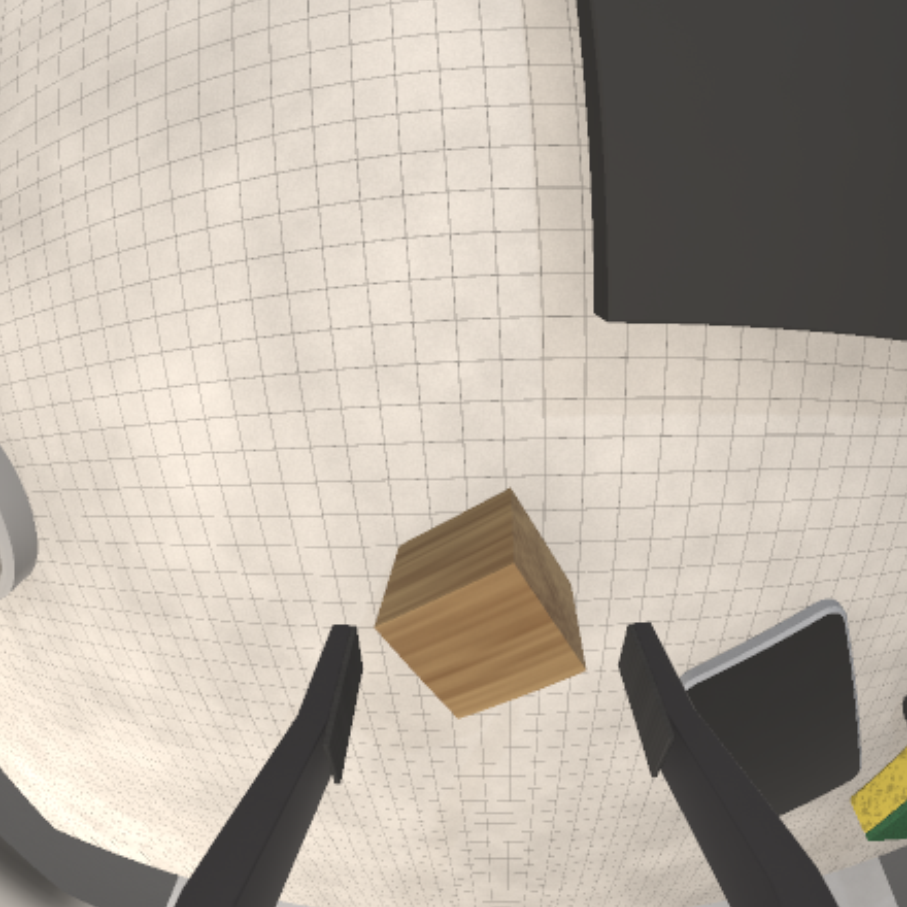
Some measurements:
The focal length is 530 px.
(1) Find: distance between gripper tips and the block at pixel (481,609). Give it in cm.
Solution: 1.1
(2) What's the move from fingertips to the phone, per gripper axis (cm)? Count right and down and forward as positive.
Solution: 12.9, 7.1, 2.7
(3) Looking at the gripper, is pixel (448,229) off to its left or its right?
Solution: left
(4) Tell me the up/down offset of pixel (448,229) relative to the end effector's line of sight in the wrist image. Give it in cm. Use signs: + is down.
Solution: -9.7
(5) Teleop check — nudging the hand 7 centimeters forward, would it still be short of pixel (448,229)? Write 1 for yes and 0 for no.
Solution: 0
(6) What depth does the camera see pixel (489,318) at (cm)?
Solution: 13.8
